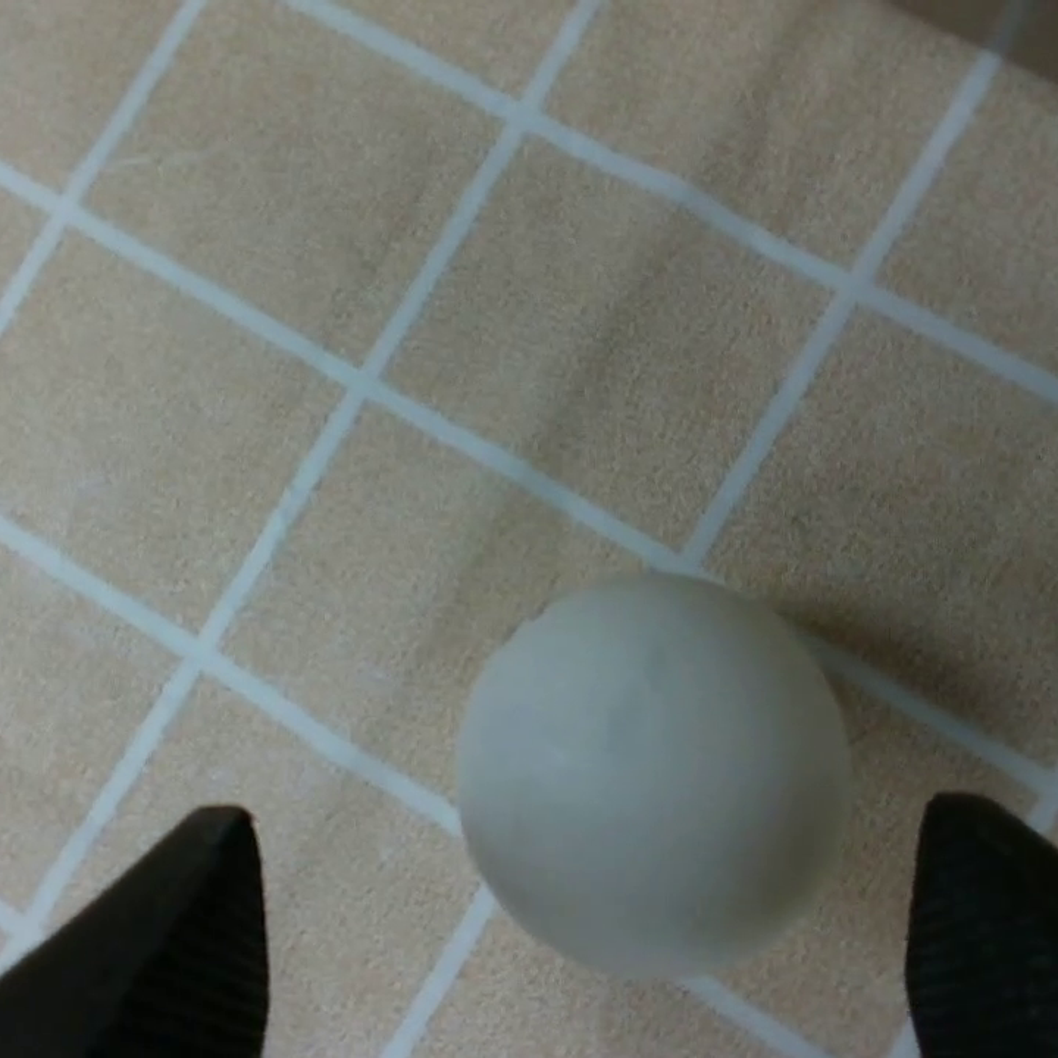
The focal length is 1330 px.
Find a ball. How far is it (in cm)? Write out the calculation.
Location: (648, 744)
Opposite edges: (653, 573), (653, 977)
Apparent size = 977 - 573 = 404 px
Real size ~ 3.8 cm
Depth = focal length * real size / apparent size = 1330 * 3.8 / 404 = 12.5 cm
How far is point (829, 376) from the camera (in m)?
0.159
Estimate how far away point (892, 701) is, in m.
0.152
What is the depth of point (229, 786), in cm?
16.3
